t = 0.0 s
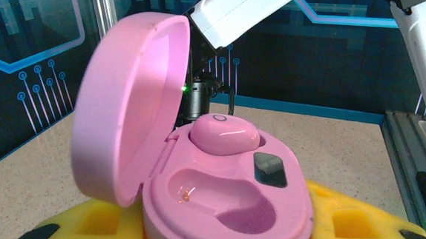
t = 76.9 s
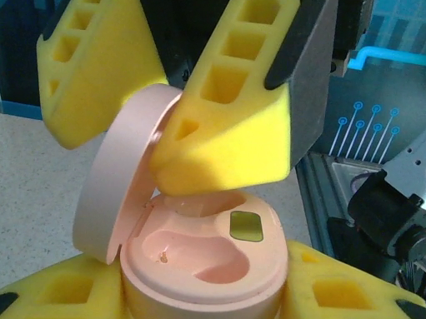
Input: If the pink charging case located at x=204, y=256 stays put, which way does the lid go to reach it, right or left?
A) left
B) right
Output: B
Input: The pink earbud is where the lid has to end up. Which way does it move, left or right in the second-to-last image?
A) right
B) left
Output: A
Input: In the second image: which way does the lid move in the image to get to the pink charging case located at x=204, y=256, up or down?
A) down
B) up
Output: A
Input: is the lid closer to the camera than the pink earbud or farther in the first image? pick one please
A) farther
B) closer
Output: B
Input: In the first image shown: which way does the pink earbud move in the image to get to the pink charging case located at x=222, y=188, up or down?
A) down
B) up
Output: A
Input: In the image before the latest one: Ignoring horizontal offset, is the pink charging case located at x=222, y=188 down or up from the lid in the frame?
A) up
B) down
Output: B
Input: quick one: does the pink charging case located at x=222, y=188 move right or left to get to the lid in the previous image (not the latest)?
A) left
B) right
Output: A
